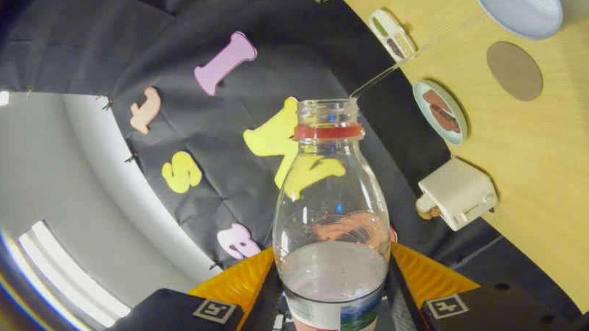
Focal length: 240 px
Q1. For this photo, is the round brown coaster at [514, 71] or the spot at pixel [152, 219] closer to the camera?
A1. round brown coaster at [514, 71]

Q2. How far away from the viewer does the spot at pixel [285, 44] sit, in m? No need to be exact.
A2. 0.74

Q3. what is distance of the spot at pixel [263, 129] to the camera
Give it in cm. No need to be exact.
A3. 89

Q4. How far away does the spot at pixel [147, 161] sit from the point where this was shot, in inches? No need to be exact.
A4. 48

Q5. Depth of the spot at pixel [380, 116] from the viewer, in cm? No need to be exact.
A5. 71

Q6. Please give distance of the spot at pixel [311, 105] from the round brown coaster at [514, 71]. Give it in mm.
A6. 260

